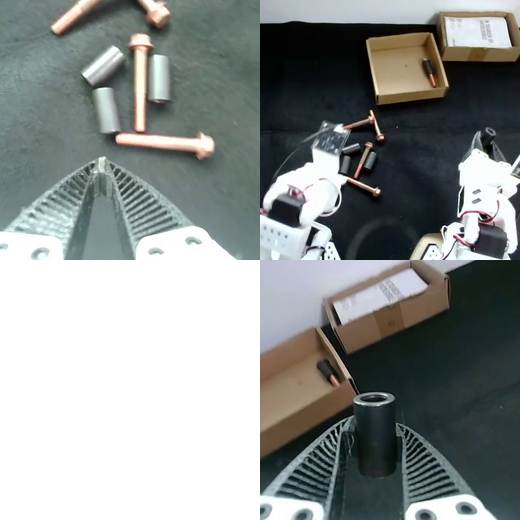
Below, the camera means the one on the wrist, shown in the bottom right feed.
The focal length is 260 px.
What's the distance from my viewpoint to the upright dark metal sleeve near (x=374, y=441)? Around 4.7in
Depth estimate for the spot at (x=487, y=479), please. Around 9.3in
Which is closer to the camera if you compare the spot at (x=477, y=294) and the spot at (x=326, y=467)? The spot at (x=326, y=467)
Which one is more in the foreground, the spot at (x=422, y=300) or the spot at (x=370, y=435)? The spot at (x=370, y=435)
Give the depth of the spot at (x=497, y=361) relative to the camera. Around 12.8in
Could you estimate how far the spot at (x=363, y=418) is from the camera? Around 4.6in
